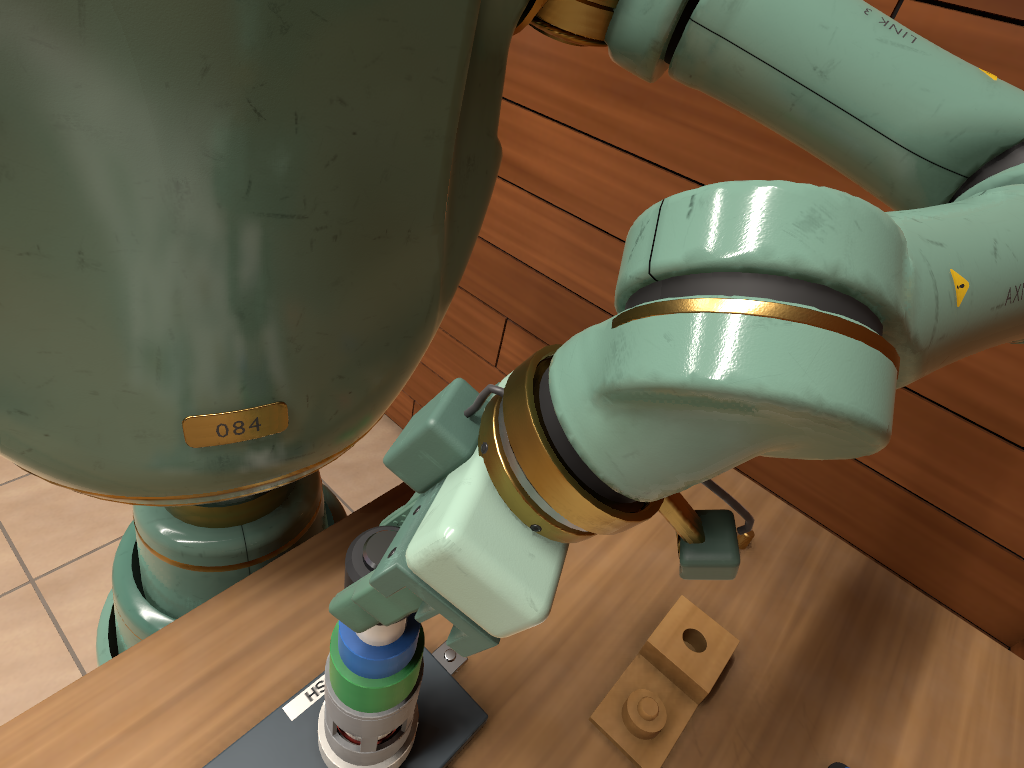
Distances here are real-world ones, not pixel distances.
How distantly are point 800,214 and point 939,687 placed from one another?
0.623 m

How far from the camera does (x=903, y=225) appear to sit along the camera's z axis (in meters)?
0.178

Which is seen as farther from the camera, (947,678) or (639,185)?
(639,185)

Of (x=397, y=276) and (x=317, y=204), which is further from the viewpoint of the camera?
(x=397, y=276)

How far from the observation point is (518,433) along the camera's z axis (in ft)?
0.606

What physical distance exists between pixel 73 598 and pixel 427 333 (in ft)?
3.999

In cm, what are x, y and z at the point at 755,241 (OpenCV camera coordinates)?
(5.8, -3.4, 13.8)

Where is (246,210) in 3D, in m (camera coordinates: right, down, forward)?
(-0.136, -0.089, 0.299)

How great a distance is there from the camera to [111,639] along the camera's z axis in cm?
75.6

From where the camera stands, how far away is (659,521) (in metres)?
0.642

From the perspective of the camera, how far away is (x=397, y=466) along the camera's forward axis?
0.224 meters

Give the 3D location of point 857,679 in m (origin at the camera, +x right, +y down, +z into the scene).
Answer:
(0.319, 0.273, 0.539)

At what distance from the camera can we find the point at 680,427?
0.515 feet

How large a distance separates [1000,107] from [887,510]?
0.762 meters

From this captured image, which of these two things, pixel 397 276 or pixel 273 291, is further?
pixel 397 276

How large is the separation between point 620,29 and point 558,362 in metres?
0.280

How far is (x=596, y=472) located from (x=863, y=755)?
49.5 centimetres

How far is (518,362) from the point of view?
1.318 metres

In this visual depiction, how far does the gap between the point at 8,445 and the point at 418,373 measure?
1.265 meters

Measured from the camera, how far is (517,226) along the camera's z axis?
1.178 metres

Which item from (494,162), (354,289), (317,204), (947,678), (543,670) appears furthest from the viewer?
(947,678)

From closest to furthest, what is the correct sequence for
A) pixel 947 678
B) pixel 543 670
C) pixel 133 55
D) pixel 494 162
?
1. pixel 133 55
2. pixel 494 162
3. pixel 543 670
4. pixel 947 678

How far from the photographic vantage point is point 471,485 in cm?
19.4
